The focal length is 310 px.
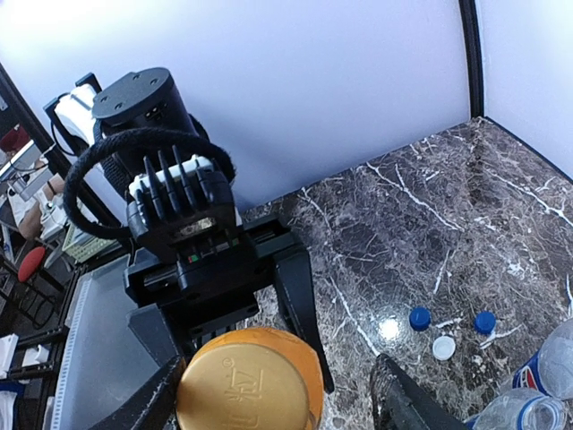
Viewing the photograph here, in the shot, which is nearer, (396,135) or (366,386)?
(366,386)

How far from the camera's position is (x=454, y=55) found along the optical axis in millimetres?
597

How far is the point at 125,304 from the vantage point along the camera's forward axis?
64.1cm

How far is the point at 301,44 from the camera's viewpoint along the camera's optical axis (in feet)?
1.79

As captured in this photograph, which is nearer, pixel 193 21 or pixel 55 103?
pixel 55 103

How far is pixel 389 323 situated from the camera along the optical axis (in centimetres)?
40.6

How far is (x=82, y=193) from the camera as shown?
64.6 cm

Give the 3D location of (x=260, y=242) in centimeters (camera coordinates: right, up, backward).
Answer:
(-1.0, -1.5, -17.2)

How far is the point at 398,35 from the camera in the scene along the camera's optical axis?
21.92 inches

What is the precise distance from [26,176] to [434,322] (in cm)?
97.5

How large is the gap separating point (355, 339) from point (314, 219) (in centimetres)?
27.2

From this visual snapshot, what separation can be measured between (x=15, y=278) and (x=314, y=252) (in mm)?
2985

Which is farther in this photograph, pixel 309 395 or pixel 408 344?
pixel 408 344

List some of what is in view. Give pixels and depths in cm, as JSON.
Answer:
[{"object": "white cap", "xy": [443, 348], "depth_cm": 34.0}]

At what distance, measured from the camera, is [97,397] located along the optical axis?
0.47 m

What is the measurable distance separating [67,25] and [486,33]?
2.954 ft

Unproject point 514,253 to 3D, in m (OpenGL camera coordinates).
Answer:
(0.378, -0.059, -0.389)

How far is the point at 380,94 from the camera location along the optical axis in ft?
2.10
